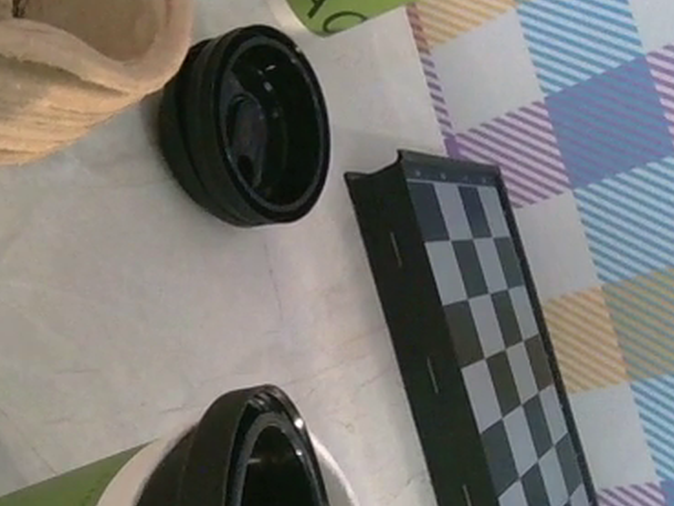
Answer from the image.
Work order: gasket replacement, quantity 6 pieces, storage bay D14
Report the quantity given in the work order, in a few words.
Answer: 6 pieces
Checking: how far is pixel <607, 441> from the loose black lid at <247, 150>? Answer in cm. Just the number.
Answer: 46.1
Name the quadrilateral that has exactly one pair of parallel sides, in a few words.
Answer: A trapezoid (trapezium in British usage)
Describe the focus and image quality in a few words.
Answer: Slightly soft and grainy
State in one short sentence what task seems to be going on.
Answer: A wrist or hand-held camera seems to be looking over tabletop items, perhaps to pick one up, but the exact task isn't clear.
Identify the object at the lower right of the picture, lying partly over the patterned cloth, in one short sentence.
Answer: It is a dark, box-like case with a checkered chessboard pattern on top.
